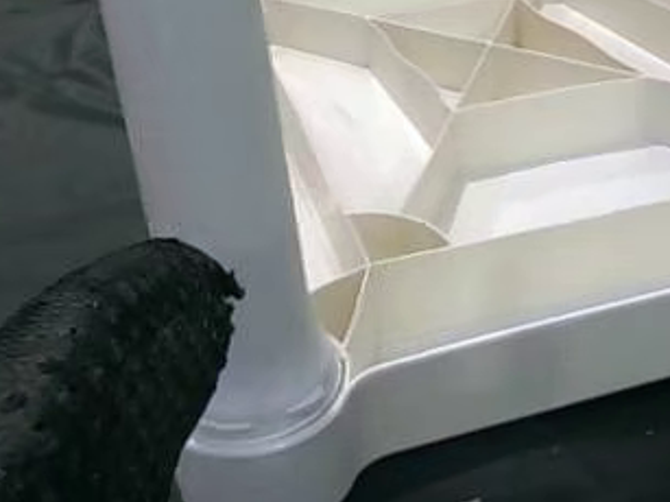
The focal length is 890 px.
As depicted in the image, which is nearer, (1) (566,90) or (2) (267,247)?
(2) (267,247)

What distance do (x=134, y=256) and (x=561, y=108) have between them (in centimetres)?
35.9

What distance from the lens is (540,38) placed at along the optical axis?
21.13 inches

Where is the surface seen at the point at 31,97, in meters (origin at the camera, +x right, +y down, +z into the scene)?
(-0.193, -0.099, 0.592)

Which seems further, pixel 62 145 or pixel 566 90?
pixel 62 145

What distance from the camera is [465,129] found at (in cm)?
41.5

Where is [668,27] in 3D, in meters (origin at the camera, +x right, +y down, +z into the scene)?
(0.208, -0.139, 0.531)

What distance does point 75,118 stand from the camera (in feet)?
1.80

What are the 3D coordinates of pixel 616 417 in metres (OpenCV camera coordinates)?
(0.087, 0.051, 0.272)

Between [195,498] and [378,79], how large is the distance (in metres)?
0.34

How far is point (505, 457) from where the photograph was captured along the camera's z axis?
0.870ft

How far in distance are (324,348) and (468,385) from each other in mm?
49

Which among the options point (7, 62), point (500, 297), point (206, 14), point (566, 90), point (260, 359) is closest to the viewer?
point (206, 14)

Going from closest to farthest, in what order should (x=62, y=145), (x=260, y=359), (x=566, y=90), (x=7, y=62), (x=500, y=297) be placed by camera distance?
(x=260, y=359) < (x=500, y=297) < (x=566, y=90) < (x=62, y=145) < (x=7, y=62)

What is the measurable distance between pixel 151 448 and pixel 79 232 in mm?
357

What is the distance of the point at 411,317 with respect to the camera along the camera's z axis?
0.968 feet

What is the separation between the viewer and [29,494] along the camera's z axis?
0.06m

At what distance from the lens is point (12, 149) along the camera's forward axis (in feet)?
1.70

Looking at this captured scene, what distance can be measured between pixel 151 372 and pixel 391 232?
245mm

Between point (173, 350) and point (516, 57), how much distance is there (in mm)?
415

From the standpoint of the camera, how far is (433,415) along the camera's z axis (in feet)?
0.88

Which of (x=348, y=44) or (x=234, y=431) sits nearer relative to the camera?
(x=234, y=431)

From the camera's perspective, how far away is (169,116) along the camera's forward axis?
0.20m
